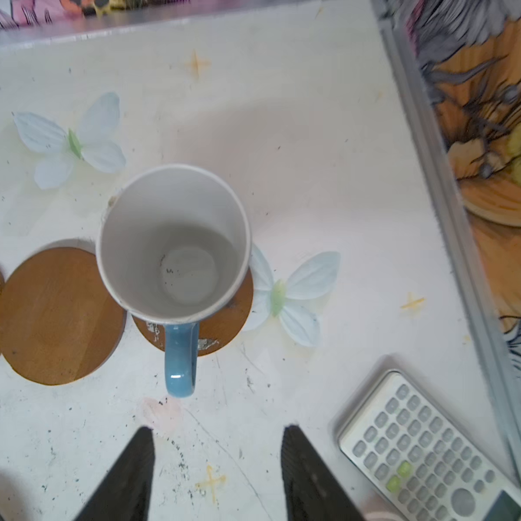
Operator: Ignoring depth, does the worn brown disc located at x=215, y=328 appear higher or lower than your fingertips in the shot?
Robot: higher
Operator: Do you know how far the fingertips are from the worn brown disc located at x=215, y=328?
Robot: 15.5 cm
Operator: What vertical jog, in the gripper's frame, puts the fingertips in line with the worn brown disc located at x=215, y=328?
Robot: down by 6.2 cm
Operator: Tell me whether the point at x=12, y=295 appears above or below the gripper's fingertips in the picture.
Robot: above
